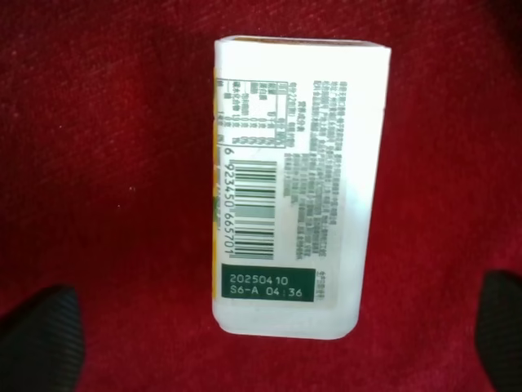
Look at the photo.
Distance from the claw tips to the small white carton located at (293, 196) is estimated at twenty-eight millimetres.
